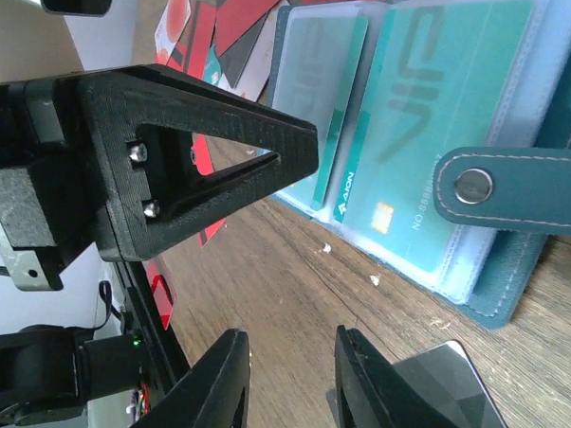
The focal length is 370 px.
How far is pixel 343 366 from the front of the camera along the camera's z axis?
0.268 ft

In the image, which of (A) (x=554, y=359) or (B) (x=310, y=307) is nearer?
(A) (x=554, y=359)

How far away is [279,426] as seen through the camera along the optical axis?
0.22 meters

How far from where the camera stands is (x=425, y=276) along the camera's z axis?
12.7 cm

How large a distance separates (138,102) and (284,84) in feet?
0.31

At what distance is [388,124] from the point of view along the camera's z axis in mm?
139

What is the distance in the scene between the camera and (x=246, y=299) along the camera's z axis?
10.00 inches

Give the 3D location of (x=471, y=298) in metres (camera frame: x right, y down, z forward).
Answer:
(0.063, 0.029, 0.123)

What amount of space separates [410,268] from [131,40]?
557 millimetres

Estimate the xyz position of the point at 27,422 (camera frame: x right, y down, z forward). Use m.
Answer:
(-0.243, 0.197, 0.344)

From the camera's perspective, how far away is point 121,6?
51.2 centimetres

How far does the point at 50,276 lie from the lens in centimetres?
12.0

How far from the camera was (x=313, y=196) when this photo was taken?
0.582ft

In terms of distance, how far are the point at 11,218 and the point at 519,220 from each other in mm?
143

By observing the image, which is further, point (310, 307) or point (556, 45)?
point (310, 307)

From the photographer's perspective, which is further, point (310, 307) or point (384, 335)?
point (310, 307)

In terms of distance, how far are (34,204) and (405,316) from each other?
138 mm

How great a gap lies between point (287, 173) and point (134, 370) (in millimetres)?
370

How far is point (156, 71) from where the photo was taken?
14.4 centimetres

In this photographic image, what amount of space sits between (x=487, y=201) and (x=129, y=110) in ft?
0.36

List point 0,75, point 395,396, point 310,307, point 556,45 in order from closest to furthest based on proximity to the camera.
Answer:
point 395,396 → point 556,45 → point 0,75 → point 310,307

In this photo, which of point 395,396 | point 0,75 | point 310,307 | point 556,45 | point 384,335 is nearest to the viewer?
point 395,396

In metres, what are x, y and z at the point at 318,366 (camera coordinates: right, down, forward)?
(0.017, 0.081, 0.194)
